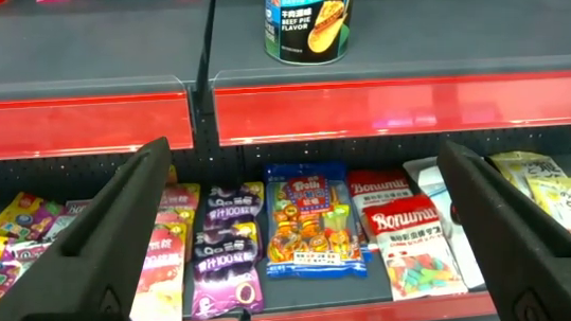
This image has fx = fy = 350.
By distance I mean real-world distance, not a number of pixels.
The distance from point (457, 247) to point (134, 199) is 24.3 inches.
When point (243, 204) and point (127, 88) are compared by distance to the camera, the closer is point (127, 88).
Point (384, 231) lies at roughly 23.4 inches from the camera.
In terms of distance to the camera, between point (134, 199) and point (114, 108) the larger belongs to point (114, 108).
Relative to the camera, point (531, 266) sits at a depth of 3.1 inches.
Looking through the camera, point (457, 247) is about 23.3 inches away.
